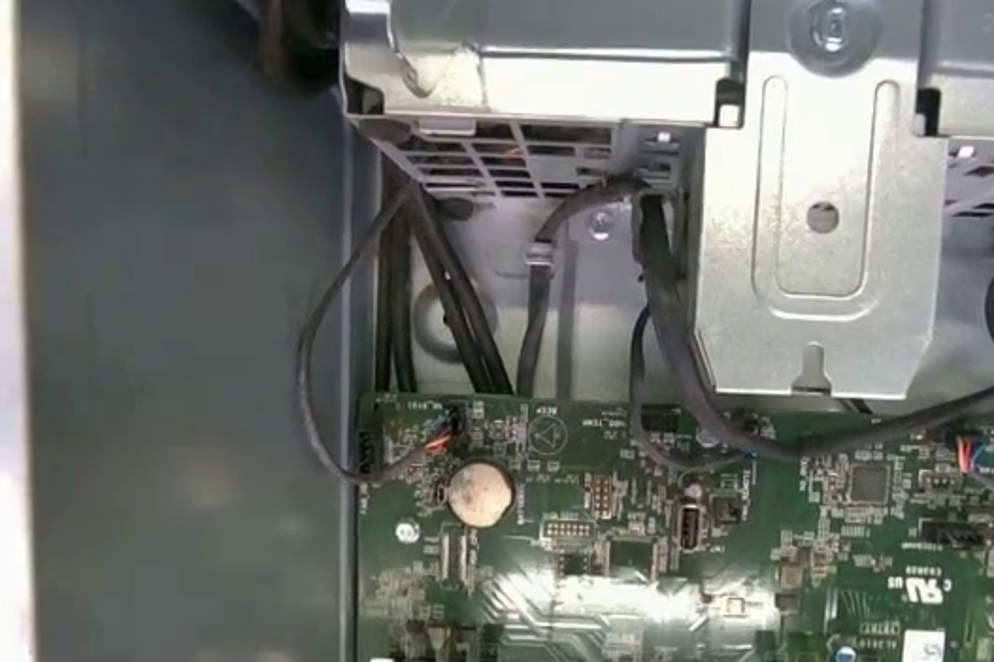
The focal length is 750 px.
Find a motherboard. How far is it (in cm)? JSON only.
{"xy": [870, 612], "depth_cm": 24.4}
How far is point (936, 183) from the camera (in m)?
0.149
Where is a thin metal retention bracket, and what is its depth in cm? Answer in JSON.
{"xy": [819, 217], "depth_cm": 15.1}
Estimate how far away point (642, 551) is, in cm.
24.3
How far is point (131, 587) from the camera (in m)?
0.128
